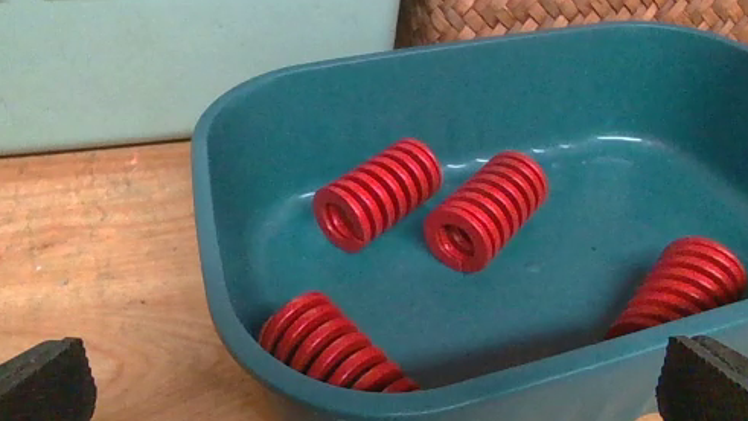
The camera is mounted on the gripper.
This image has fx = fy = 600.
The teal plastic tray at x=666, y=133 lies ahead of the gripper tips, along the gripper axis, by 8.0 in.
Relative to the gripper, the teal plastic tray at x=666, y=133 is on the right.
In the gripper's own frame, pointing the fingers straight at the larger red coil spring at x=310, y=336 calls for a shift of 0.8 in to the left and 2.3 in down.
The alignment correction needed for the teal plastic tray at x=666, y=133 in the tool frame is 5.8 in to the right and 1.8 in down.
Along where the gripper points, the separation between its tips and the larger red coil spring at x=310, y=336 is 2.7 in.
